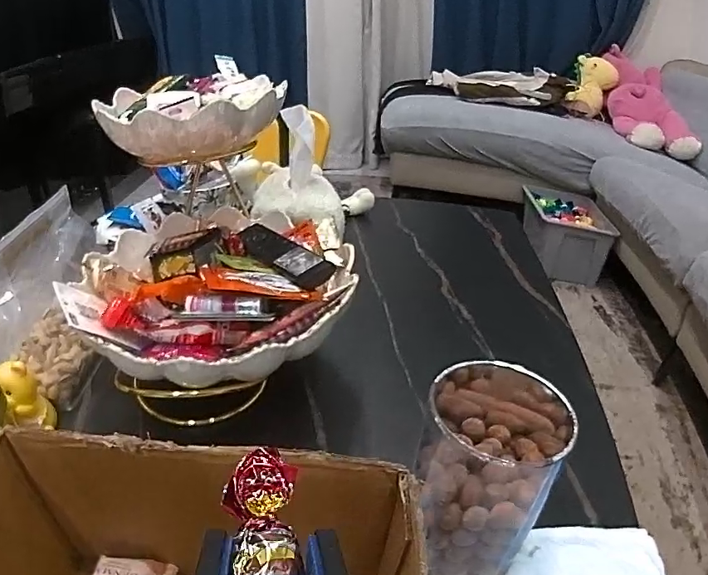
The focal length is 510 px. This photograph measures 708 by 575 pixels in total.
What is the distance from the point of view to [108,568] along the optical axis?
0.891 ft

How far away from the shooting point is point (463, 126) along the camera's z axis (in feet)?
5.56

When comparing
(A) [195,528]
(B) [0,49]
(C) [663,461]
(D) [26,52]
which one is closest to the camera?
(A) [195,528]

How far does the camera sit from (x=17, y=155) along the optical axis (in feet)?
4.87

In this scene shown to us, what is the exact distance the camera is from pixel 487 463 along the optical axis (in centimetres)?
26.0

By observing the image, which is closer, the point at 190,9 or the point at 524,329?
the point at 524,329

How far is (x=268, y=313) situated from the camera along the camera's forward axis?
423 mm

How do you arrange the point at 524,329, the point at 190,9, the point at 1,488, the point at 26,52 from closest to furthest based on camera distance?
1. the point at 1,488
2. the point at 524,329
3. the point at 26,52
4. the point at 190,9

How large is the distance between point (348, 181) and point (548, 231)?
1.01 meters

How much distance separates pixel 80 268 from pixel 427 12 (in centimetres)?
226.4

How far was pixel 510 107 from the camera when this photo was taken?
182.5 centimetres

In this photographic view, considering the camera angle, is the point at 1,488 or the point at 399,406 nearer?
the point at 1,488

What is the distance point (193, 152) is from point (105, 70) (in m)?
1.80

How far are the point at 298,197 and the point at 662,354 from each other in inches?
46.89

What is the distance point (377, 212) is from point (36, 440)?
744 mm

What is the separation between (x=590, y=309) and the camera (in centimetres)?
147.3

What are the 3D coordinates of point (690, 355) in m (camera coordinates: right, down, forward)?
(0.818, 0.107, 1.040)

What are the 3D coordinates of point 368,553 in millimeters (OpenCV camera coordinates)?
(13, 156, 276)

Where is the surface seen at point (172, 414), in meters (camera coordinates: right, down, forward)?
(-0.175, 0.120, 0.460)

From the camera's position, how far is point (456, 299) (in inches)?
26.60

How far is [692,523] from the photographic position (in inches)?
32.08

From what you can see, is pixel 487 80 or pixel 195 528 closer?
pixel 195 528

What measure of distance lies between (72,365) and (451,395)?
0.40m
